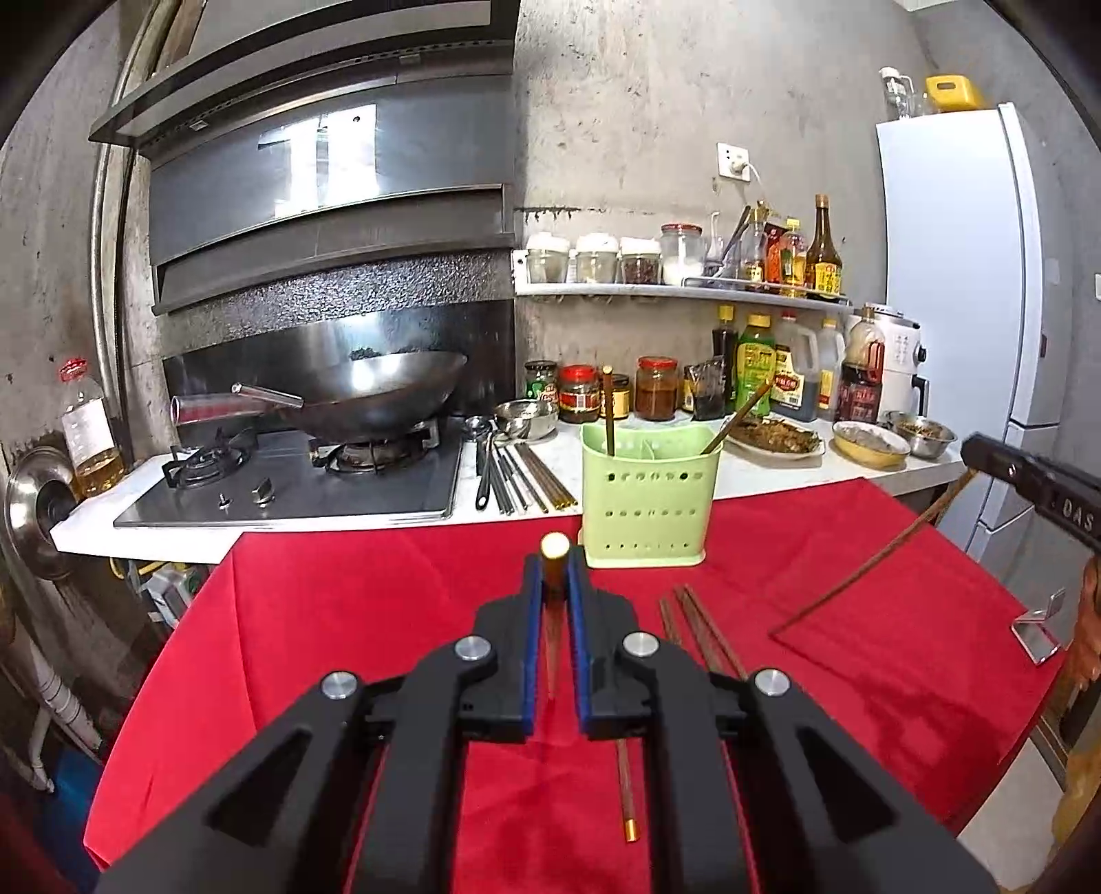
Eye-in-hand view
Question: Compare the depth of the red cloth seen at (311,600) and the thin stick seen at (628,818). Which is farther?
Answer: red cloth

Question: Any idea how wide the green utensil holder is in inches? Round it. Just the number.
Answer: 5

Question: How far is it from the green utensil holder seen at (647,498) over to the red cloth seen at (311,600) in inches? Round it. Just the number.
Answer: 14

Question: From where this photo was taken, how far away is the green utensil holder in inches? Round it. Just the number.
Answer: 16

Question: Where along the depth axis is the wok, counting from the camera in inches? Round it. Just the number.
Answer: 21

